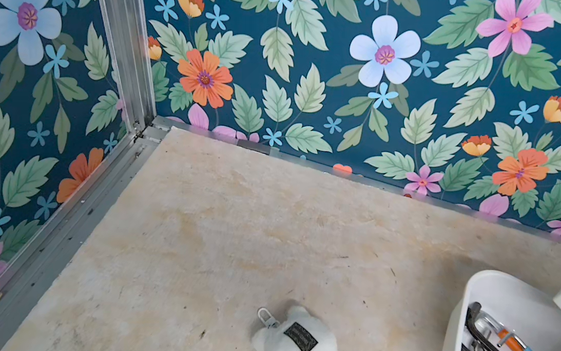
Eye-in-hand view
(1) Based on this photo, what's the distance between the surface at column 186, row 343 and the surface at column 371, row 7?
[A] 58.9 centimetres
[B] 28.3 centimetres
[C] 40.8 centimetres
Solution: [C]
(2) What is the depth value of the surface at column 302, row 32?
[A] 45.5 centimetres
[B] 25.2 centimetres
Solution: [A]
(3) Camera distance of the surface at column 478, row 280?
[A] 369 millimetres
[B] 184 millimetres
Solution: [A]
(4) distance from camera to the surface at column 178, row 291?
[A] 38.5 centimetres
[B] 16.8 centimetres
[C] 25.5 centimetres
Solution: [A]
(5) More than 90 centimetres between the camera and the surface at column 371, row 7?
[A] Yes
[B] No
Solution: [B]
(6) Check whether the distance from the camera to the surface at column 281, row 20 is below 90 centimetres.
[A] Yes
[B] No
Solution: [A]
